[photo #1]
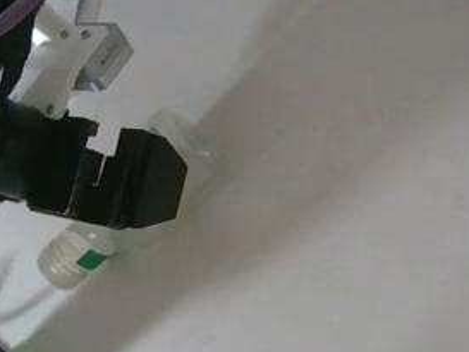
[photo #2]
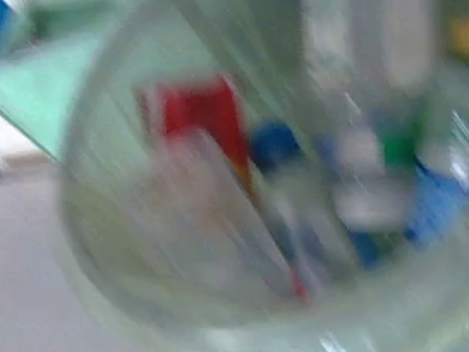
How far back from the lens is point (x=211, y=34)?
~0.444 metres
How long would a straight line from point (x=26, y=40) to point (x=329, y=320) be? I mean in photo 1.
~0.251 metres
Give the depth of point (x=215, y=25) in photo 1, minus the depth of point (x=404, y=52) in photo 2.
0.221 metres
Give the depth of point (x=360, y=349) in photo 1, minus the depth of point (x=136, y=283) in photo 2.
0.119 metres
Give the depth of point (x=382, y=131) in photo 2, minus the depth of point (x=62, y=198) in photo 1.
-0.056 metres
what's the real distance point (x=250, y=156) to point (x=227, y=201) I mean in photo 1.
~0.038 metres
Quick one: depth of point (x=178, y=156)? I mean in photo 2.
~0.369 metres
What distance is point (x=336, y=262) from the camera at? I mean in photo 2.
~0.349 metres
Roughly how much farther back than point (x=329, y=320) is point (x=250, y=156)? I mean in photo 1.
~0.075 metres
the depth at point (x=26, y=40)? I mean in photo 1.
~0.359 metres
